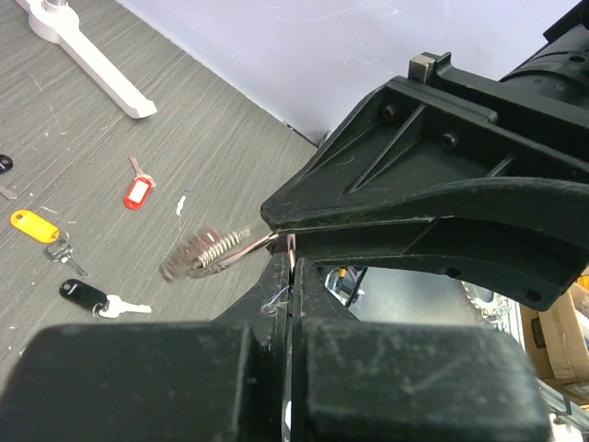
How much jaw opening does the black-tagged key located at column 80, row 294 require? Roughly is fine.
roughly 2 centimetres
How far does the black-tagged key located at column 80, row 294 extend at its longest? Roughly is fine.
roughly 5 centimetres
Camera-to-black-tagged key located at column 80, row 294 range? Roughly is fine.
roughly 37 centimetres
